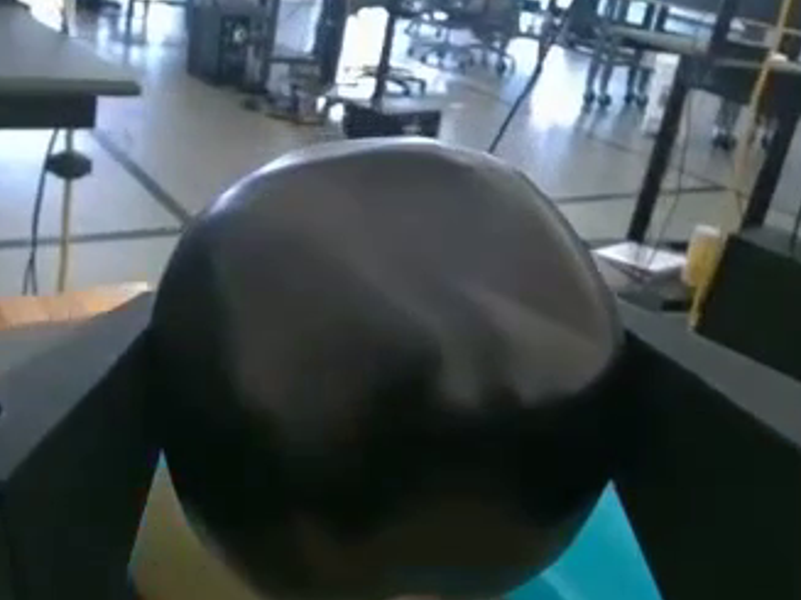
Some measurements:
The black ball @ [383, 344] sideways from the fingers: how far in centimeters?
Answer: left 0.4
